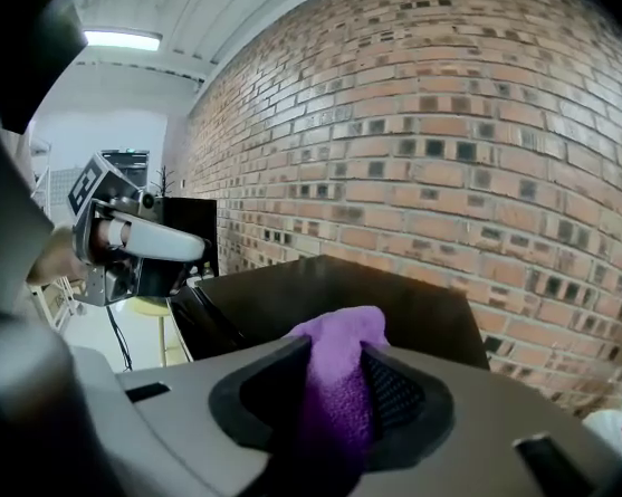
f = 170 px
If I'm looking through this camera, how far away is the spot at pixel (x=233, y=266)? Use a full sentence.
Relative to the camera, the spot at pixel (x=233, y=266) sits at a depth of 998 millimetres.
If I'm looking through this camera, how far away is the spot at pixel (x=370, y=285)? Use a full sentence.
Relative to the camera, the spot at pixel (x=370, y=285) sits at a depth of 320 millimetres.
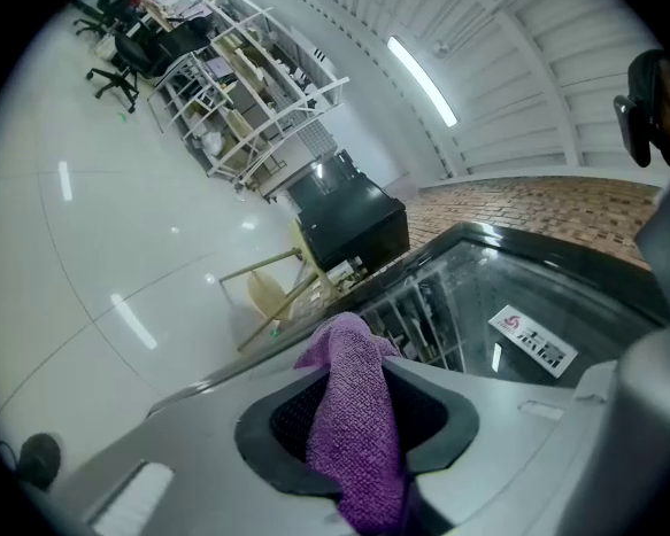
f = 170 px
If I'm looking through this camera, how far away is the spot at pixel (x=248, y=360)? Use a full sentence.
Relative to the camera, the spot at pixel (x=248, y=360) sits at a depth of 251 millimetres.
If I'm looking through this camera, how far away is the spot at pixel (x=259, y=366)? Use a full sentence.
Relative to the camera, the spot at pixel (x=259, y=366) sits at a depth of 234 millimetres.
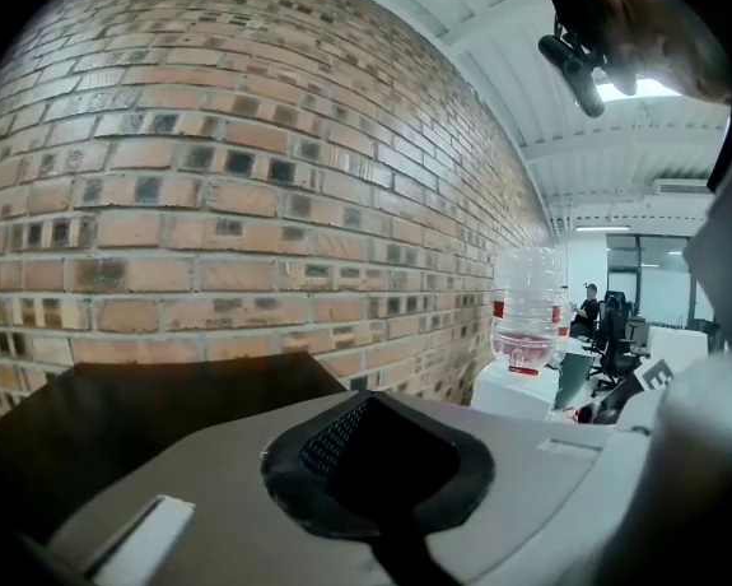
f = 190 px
If I'm looking through this camera, how far away is the spot at pixel (x=322, y=300)? Use a full sentence.
Relative to the camera, the spot at pixel (x=322, y=300) sits at a depth of 353 millimetres.
If I'm looking through this camera, how far away is the spot at pixel (x=354, y=361)? Use a full sentence.
Relative to the camera, the spot at pixel (x=354, y=361) sits at a depth of 406 millimetres.
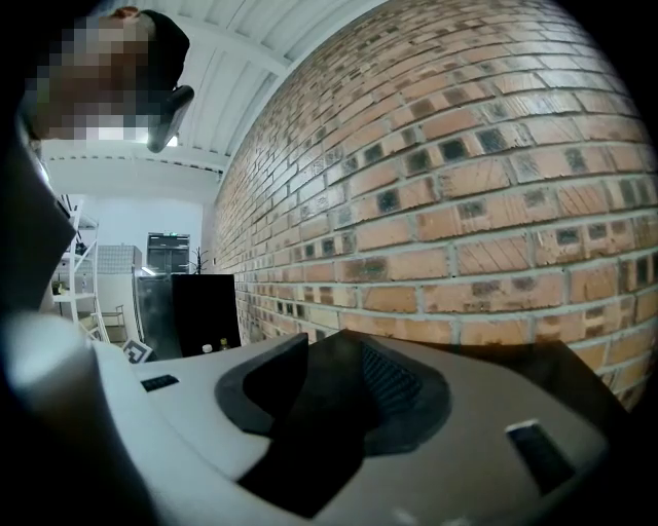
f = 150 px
If I'm looking through this camera, how far away is the spot at pixel (x=460, y=233)? Use a full sentence.
Relative to the camera, the spot at pixel (x=460, y=233) sits at a depth of 197 millimetres.
If I'm looking through this camera, how far away is the spot at pixel (x=264, y=301)? Use a full sentence.
Relative to the camera, the spot at pixel (x=264, y=301) sits at a depth of 662 millimetres.
